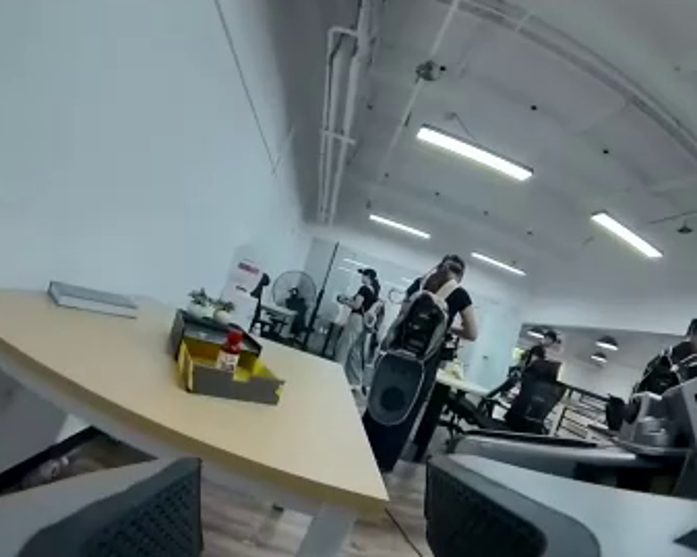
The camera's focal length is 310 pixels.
- I want to know how far the surface at x=389, y=170 is from the camera. Measure in cm.
- approx. 557.3 centimetres
- Need the closer of the surface at x=532, y=373 and the surface at x=197, y=535 to the camera.
- the surface at x=197, y=535
- Work out which of the surface at x=54, y=108 and the surface at x=296, y=98 is closer to the camera.
- the surface at x=54, y=108
- In this image, is the surface at x=67, y=371 over 70 centimetres away from the camera?
- no
- What depth would a depth sensor at the camera report for the surface at x=489, y=487? Measure in cm.
- approx. 6.3 centimetres
